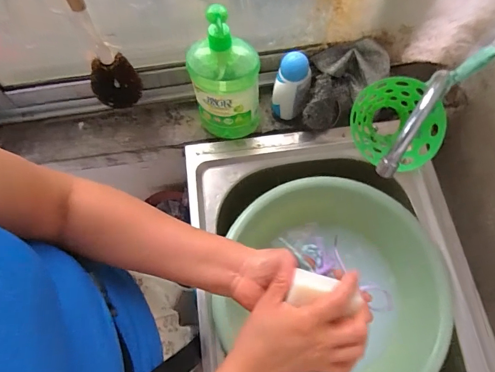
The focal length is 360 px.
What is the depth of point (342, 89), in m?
0.665
